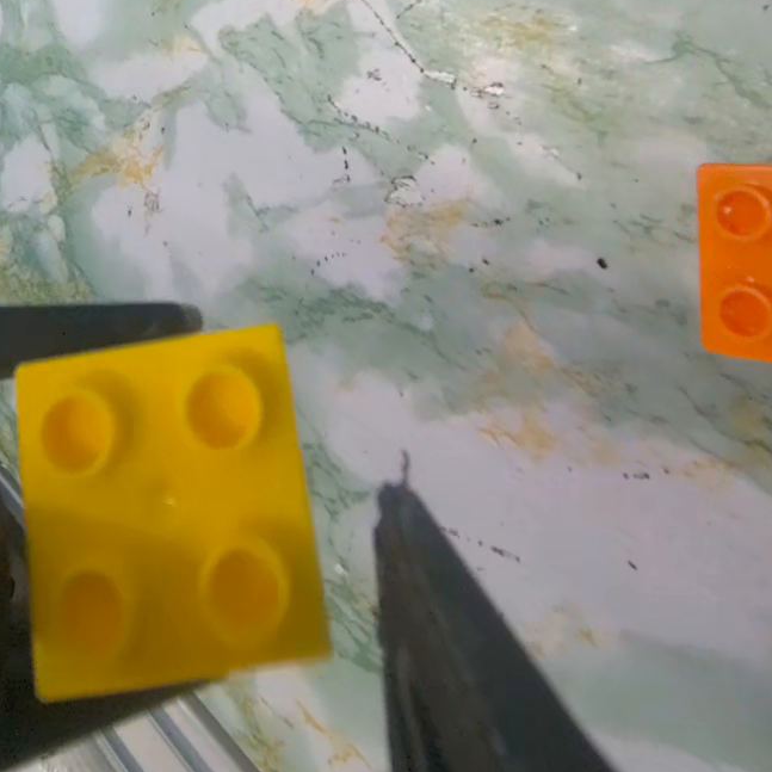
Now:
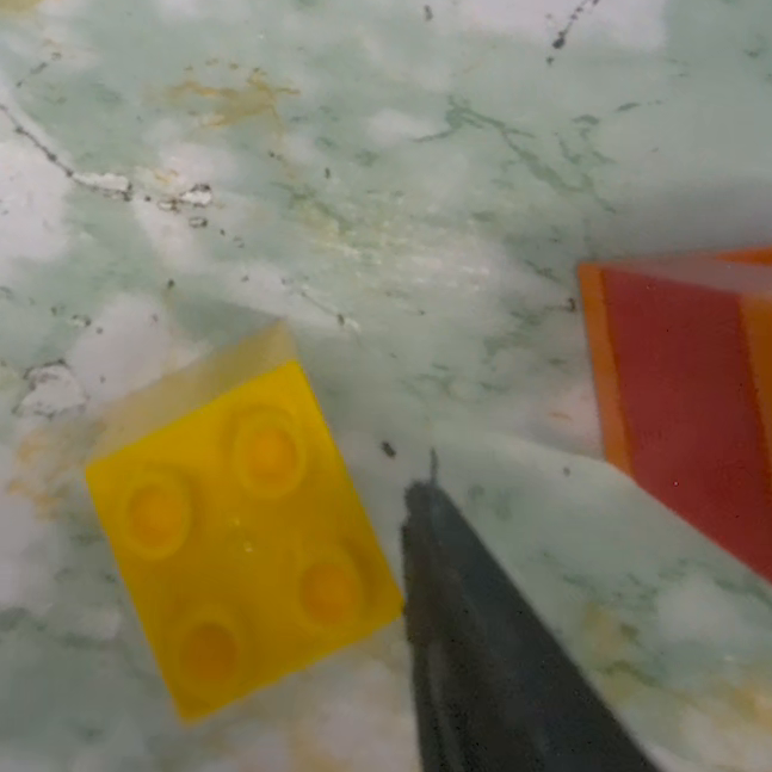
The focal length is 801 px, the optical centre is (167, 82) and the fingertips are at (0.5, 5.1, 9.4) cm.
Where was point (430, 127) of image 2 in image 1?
[658, 53]
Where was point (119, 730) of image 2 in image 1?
[428, 380]
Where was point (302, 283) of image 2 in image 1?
[555, 150]
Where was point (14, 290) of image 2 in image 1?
[389, 134]
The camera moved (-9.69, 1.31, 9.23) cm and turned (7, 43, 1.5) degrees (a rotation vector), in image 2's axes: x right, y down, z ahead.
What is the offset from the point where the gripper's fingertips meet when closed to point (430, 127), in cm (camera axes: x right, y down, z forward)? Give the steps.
Match in image 1: (658, 53)
Lens distortion: small
Without the rotation = (658, 53) rotated by (-7, -43, -1.5) degrees = (4, 149)
Shift in x = 4 - 430 = -426 px
Pixels from centre = 4 - 167 = -163 px
Depth = (focal length · move right - pixels from centre · move ahead) / shift = (801 · (-9.69) - (-163) · 9.23) / (-426) = (-7761.69 - (-1504.49)) / (-426) = -6257.2 / (-426) = 14.7 cm
Right of the camera = (x - centre x) · depth / focal length = (430 - 167) · 14.7 / 801 = 4.8 cm
Down from the camera = (y - centre y) · depth / focal length = (127 - 82) · 14.7 / 801 = 0.8 cm
Offset = (right, down, depth) - fingertips = (4.8, 0.8, 14.7) - (0.5, 5.1, 9.4) = (4.3, -4.3, 5.3) cm
Between the fingers? no
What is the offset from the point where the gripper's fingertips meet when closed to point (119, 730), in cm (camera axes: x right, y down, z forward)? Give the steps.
Match in image 1: (428, 380)
Lens distortion: small
Without the rotation = (428, 380) rotated by (-7, -43, -1.5) degrees = (-199, 519)
Shift in x = -199 - 119 = -318 px
Pixels from centre = -199 - 167 = -366 px
Depth = (focal length · move right - pixels from centre · move ahead) / shift = (801 · (-9.69) - (-366) · 9.23) / (-318) = (-7761.69 - (-3378.18)) / (-318) = -4383.51 / (-318) = 13.8 cm
Right of the camera ≈ -0.9 cm
Down from the camera ≈ 10.5 cm
Offset = (right, down, depth) - fingertips = (-0.9, 10.5, 13.8) - (0.5, 5.1, 9.4) = (-1.4, 5.4, 4.4) cm
Between the fingers? no
